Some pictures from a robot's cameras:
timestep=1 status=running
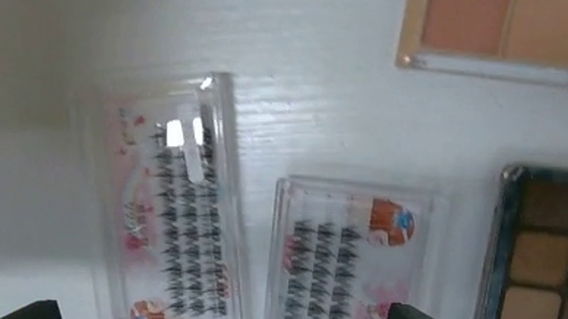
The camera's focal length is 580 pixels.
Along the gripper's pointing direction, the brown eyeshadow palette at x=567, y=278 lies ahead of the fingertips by 42 mm.
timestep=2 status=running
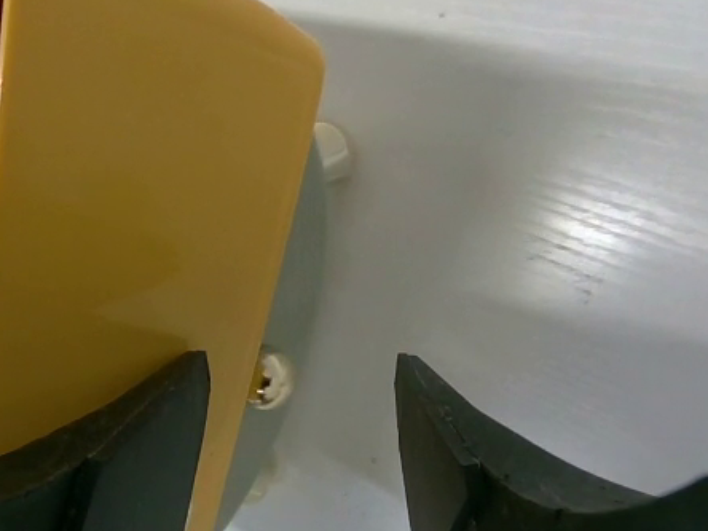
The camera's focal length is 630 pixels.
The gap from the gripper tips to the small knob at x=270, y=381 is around 82 mm.
